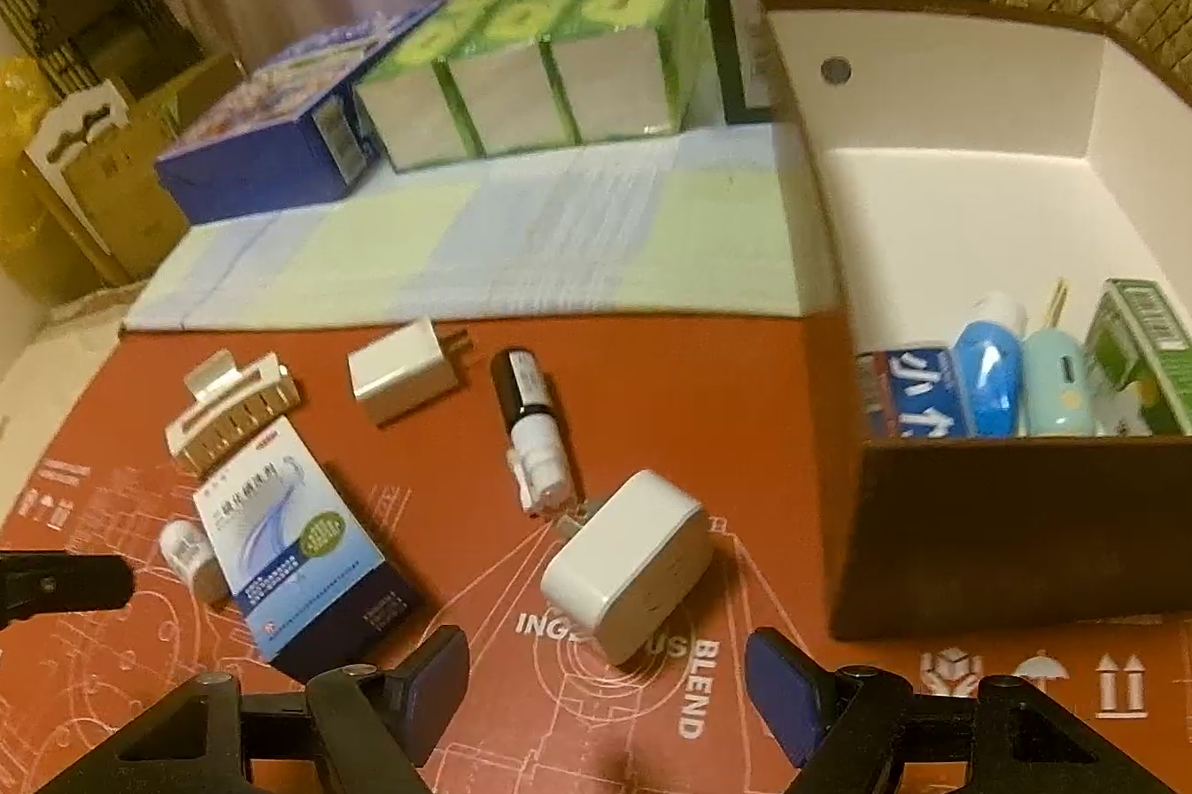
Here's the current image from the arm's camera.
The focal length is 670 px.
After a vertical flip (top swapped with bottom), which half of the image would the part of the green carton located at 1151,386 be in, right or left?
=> Right.
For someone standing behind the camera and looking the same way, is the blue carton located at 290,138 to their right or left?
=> Left.
